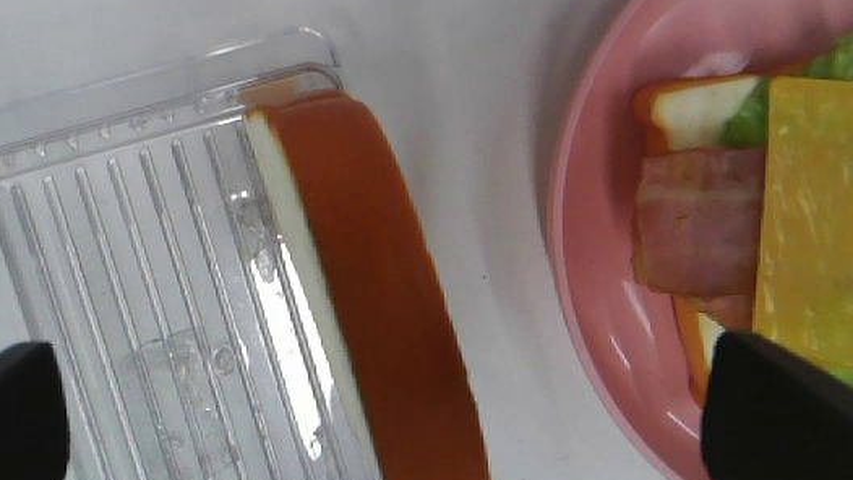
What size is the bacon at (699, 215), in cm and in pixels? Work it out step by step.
Actual size ≈ 4.4 cm
Edge pixels: (697, 297), (701, 149)
Size in pixels = √((701 − 697)² + (297 − 149)²) = 148 px
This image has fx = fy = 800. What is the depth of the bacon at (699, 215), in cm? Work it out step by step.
Depth = focal length × actual size ÷ size in pixels = 800 × 4.4 ÷ 148 = 23.8 cm
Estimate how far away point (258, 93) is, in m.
0.266
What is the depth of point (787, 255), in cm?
24.0
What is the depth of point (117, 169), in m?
0.271
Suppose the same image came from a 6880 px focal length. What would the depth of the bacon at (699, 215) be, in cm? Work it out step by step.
Depth = focal length × actual size ÷ size in pixels = 6880 × 4.4 ÷ 148 = 204.5 cm
